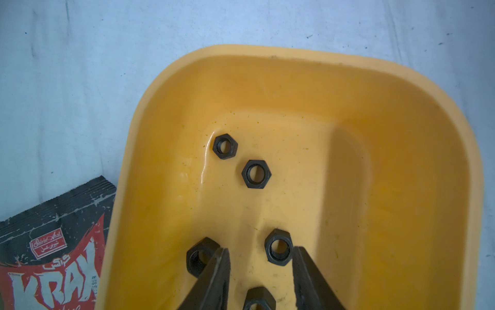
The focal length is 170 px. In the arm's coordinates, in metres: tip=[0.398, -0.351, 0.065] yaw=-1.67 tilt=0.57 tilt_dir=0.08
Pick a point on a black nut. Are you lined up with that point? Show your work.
Black nut: pixel (198, 255)
Going straight down, the gripper lands at: (259, 229)
Error right in the picture ≈ -0.046 m
Error up in the picture ≈ -0.019 m
Picture right, in the arm's axes = (cos(yaw), sin(yaw)) = (cos(-1.67), sin(-1.67)) = (-0.099, -0.995)
Picture up, in the arm's axes = (-sin(yaw), cos(yaw)) = (0.995, -0.099)
Move = error right · picture right + error up · picture up = -0.046 · (-0.099, -0.995) + (-0.019) · (0.995, -0.099) = (-0.014, 0.048) m
Target = tip + move = (0.398, -0.351) + (-0.014, 0.048) = (0.384, -0.303) m
Distance to move = √((-0.014)² + 0.048²) = 0.050 m
Lined up (within 0.02 m)? 0.050 ≥ 0.02, so no
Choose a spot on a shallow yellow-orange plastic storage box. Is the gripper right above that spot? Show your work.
Shallow yellow-orange plastic storage box: pixel (361, 137)
Going straight down, the gripper lands at: (259, 229)
Error right in the picture ≈ 0.075 m
Error up in the picture ≈ 0.065 m
Picture right, in the arm's axes = (cos(yaw), sin(yaw)) = (cos(-1.67), sin(-1.67)) = (-0.099, -0.995)
Picture up, in the arm's axes = (-sin(yaw), cos(yaw)) = (0.995, -0.099)
Move = error right · picture right + error up · picture up = 0.075 · (-0.099, -0.995) + 0.065 · (0.995, -0.099) = (0.057, -0.081) m
Target = tip + move = (0.398, -0.351) + (0.057, -0.081) = (0.455, -0.432) m
Distance to move = √(0.057² + (-0.081)²) = 0.099 m
Lined up (within 0.02 m)? 0.099 ≥ 0.02, so no
